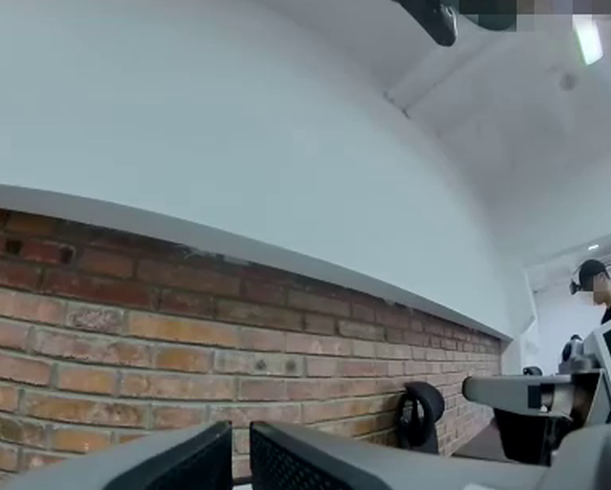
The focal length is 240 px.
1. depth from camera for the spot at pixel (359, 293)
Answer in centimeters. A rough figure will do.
81 centimeters.
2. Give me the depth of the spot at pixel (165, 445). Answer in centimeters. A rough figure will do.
6 centimeters.
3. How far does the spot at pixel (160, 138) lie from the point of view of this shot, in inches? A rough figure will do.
16 inches.
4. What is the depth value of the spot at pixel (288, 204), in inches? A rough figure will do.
22 inches.
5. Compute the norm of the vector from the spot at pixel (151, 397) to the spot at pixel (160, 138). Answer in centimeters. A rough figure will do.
51 centimeters.
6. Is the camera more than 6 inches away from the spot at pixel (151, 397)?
Yes.
